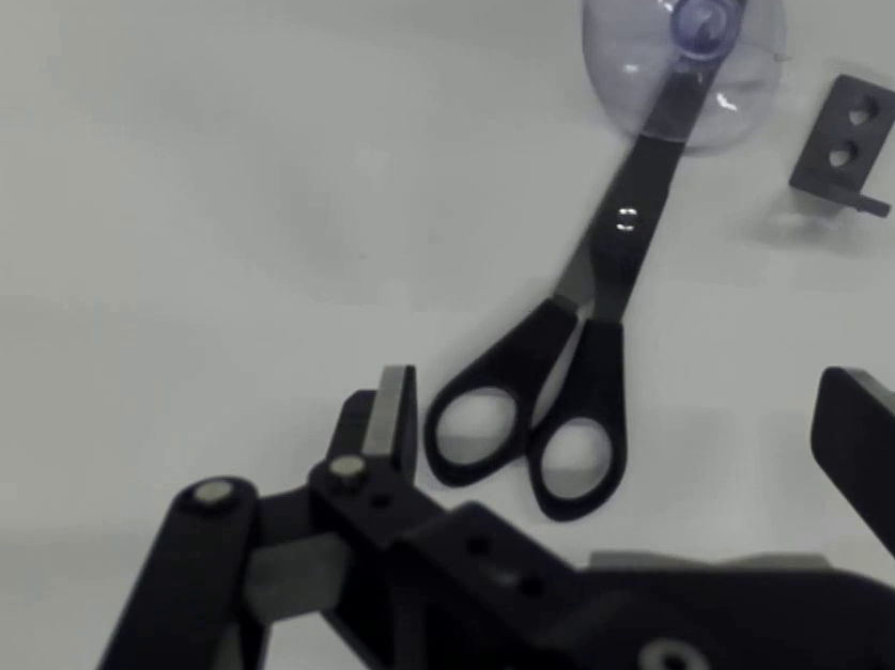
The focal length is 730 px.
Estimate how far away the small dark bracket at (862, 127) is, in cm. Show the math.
True size ≈ 2.8 cm
Opposite edges: (836, 203), (878, 85)
Size in pixels = √((878 - 836)² + (203 - 85)²) = 125 px
Depth = focal length · true size / size in pixels = 730 · 2.8 / 125 = 16.4 cm
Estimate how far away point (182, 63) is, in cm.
15.8
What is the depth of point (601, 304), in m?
0.174
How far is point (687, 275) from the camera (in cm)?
17.6
